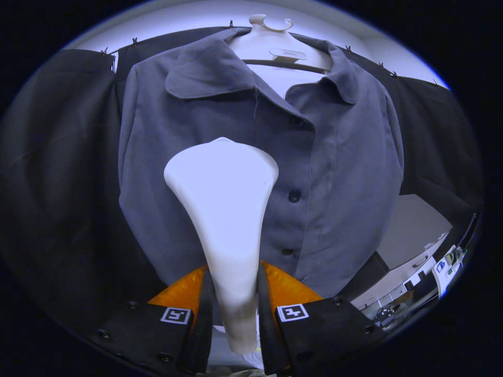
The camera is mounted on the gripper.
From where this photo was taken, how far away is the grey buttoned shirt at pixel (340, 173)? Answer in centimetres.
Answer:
Around 21.6 cm
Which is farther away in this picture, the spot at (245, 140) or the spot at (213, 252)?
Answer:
The spot at (245, 140)
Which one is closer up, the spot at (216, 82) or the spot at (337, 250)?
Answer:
The spot at (216, 82)
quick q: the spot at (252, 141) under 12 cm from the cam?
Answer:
No
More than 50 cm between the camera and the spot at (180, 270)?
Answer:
No
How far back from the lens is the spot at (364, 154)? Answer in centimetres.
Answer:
Around 22.3 cm
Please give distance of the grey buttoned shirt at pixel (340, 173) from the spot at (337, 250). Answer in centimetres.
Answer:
Around 16.8 cm
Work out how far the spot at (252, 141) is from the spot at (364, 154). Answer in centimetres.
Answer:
Around 18.3 cm
